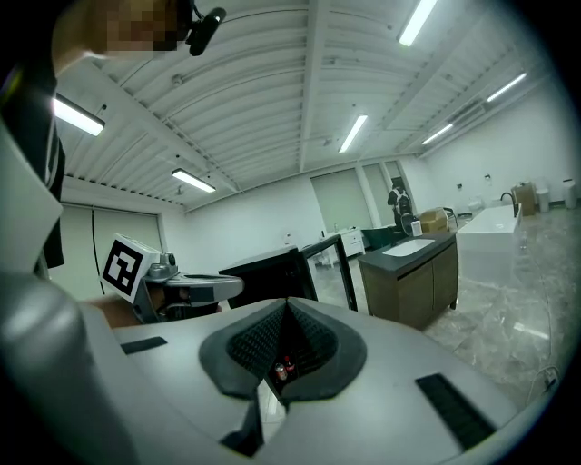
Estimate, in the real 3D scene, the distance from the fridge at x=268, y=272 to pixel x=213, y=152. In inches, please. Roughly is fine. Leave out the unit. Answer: 99
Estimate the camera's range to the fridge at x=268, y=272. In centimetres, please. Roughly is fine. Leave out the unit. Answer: 62
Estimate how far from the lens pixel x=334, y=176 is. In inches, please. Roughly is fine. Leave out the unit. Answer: 156
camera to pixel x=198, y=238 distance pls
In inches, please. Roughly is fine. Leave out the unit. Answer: 147
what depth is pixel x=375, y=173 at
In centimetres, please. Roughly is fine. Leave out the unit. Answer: 395
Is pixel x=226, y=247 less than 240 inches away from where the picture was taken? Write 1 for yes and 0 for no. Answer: 1
